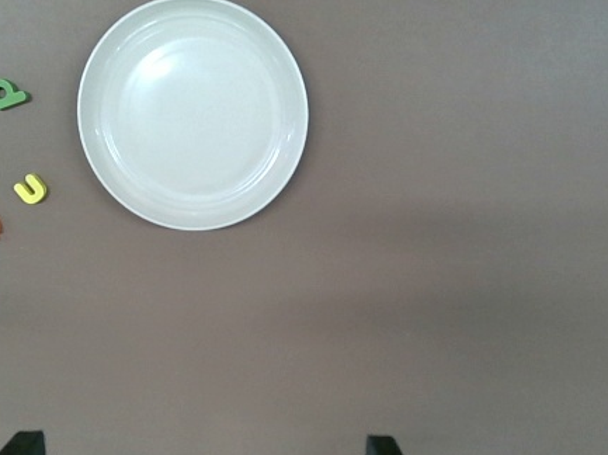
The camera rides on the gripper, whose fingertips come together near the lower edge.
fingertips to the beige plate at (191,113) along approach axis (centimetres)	34.4
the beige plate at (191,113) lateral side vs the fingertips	left
